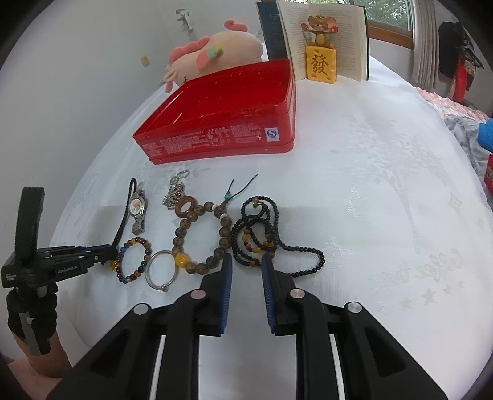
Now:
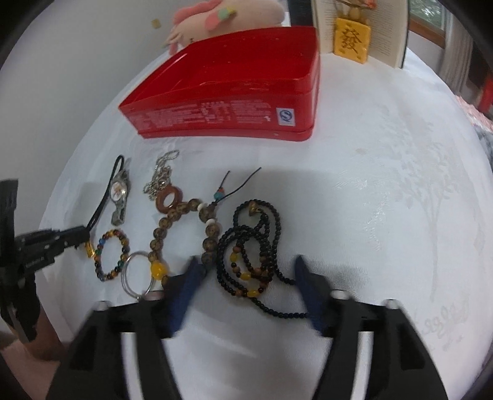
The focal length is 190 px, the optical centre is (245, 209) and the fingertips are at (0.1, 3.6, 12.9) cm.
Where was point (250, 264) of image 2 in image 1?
[258, 241]
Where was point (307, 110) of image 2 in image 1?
[287, 127]
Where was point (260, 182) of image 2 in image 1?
[258, 184]
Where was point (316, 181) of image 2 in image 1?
[302, 177]
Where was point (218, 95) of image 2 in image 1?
[221, 122]
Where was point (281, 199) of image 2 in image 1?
[276, 194]
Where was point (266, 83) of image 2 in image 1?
[255, 110]
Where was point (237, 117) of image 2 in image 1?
[235, 138]
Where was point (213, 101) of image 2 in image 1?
[216, 127]
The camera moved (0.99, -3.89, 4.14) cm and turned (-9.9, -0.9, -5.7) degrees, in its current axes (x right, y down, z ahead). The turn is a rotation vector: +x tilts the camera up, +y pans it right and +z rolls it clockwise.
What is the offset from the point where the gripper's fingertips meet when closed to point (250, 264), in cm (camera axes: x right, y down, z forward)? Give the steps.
Match in image 1: (258, 241)
Lens distortion: small
Without the rotation = (258, 241) rotated by (9.9, 0.9, 5.7) degrees = (259, 209)
Shift in y = 209 - 264 = -55 px
Pixels from centre = 209 - 209 = 0 px
Depth = (focal length * move down - pixels from centre * move ahead) / shift = (190 * (-3.89) - 0 * 4.14) / (-55) = (-739.1 - 0) / (-55) = -739.1 / (-55) = 13.4 cm
Right of the camera = (x - centre x) * depth / focal length = (250 - 245) * 13.4 / 190 = 0.4 cm
Down from the camera = (y - centre y) * depth / focal length = (264 - 209) * 13.4 / 190 = 3.9 cm
Offset = (right, down, depth) - fingertips = (0.4, 3.9, 13.4) - (0.1, 3.6, 12.9) = (0.3, 0.3, 0.5) cm
Between the fingers? yes
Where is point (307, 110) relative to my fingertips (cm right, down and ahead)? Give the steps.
Match in image 1: (287, 127)
Lens distortion: too large to triangulate
Estimated depth ~ 13.6 cm
Right of the camera ~ 5.1 cm
Down from the camera ~ -8.3 cm
Offset = (right, down, depth) - fingertips = (5.1, -8.3, 13.6) - (0.1, 3.6, 12.9) = (5.0, -11.9, 0.7) cm
Between the fingers? no
